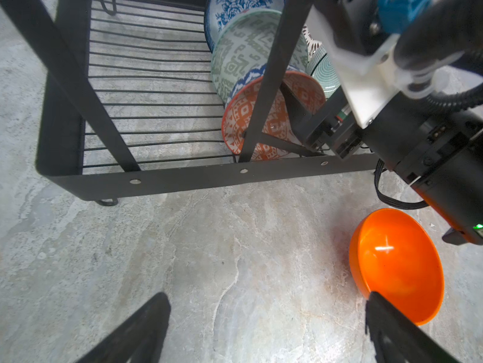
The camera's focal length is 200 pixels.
[request] If the gripper stays where it is, which is closer to its fingertips, the orange-patterned bowl at (305,87) or the plain orange bowl at (394,259)? Answer in JSON.
[reply] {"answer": "orange-patterned bowl"}
[request] Comparing the dish rack at (112,61) with the grey-green patterned round bowl at (243,46), which one lies closer to the fingertips of the gripper? Answer in JSON.
[reply] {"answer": "grey-green patterned round bowl"}
